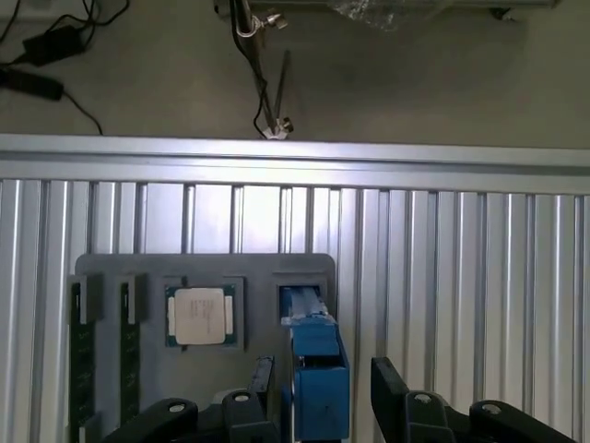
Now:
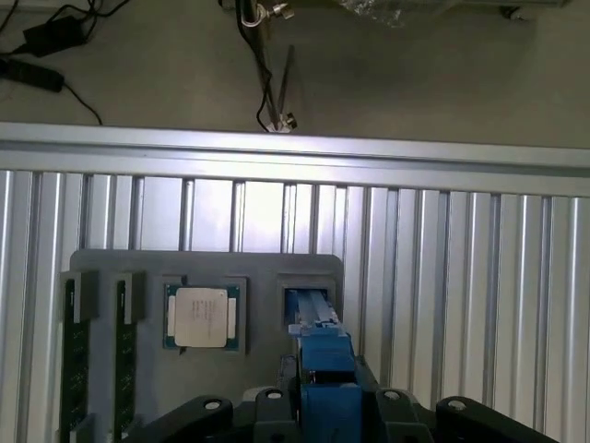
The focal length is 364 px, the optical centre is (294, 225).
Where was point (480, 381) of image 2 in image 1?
[471, 372]
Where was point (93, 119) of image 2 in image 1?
[93, 127]
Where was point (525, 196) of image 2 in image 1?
[510, 194]
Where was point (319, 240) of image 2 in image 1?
[315, 240]
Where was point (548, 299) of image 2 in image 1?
[534, 292]
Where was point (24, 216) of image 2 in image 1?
[32, 223]
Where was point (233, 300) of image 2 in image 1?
[229, 298]
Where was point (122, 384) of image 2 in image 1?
[129, 381]
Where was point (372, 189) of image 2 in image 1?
[365, 191]
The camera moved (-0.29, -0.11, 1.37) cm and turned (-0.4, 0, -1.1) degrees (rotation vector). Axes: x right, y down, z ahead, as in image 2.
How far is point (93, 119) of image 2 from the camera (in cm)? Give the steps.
Same point in image 1: (93, 127)
Lens distortion: small
Without the rotation = (93, 127) rotated by (0.4, 0, 1.1) degrees = (95, 120)
Disparity in x = 95 − 93 = 2 px, too small to triangulate
Estimated depth ≈ 112.0 cm
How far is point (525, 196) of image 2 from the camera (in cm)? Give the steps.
Same point in image 1: (510, 194)
Lens distortion: small
Without the rotation = (510, 194) rotated by (0.4, 0, 1.1) degrees = (511, 196)
Disparity in x = 511 − 525 = -14 px
Pixels from centre = 511 − 294 = 217 px
Depth = (focal length × move right − pixels from centre × move ahead) / disparity = (364 × (-0.29) − 217 × 1.37) / (-14) = (-105.56 − 297.29) / (-14) = -402.85 / (-14) = 28.8 cm
